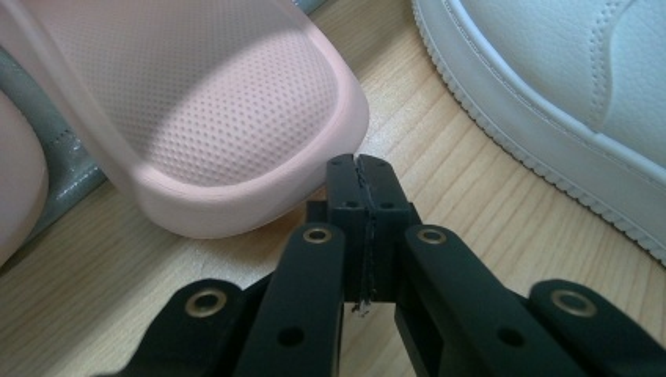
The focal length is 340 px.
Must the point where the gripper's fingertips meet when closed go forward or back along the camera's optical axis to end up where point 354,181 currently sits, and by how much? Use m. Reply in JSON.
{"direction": "back", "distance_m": 0.021}

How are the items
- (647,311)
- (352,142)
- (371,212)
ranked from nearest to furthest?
(371,212)
(352,142)
(647,311)

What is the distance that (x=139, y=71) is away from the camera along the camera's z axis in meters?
0.09

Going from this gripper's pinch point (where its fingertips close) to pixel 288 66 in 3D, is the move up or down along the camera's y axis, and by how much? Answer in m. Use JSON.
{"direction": "up", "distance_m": 0.029}

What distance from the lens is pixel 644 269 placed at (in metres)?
0.13

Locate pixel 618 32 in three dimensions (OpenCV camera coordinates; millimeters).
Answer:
(90, -49, 106)

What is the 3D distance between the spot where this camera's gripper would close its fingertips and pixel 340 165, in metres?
0.01

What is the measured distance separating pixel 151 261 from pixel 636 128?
6.81 inches

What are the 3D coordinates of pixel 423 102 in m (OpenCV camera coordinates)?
(0.042, -0.040, 0.158)

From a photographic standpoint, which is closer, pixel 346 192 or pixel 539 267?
pixel 346 192

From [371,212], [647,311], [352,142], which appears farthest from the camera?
[647,311]

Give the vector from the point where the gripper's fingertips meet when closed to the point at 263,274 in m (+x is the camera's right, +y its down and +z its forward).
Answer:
(-0.030, 0.036, 0.018)

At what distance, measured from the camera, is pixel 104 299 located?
0.12 m

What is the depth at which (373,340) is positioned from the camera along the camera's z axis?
11.8 cm

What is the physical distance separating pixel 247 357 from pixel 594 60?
134 mm

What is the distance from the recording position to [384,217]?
3.05 inches

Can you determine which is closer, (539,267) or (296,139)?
(296,139)

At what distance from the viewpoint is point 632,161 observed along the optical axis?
115 millimetres

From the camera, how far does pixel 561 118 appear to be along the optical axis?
4.87 inches

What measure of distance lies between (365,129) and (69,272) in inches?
4.62

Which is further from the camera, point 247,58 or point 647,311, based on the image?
point 647,311

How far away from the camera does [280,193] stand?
92 millimetres

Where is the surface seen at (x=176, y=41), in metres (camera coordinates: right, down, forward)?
(-0.045, -0.042, 0.097)

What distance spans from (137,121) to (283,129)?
38mm

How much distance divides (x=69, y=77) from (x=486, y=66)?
0.466 feet

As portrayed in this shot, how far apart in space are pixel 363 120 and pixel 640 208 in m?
0.11

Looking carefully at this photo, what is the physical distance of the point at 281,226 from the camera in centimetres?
13.2
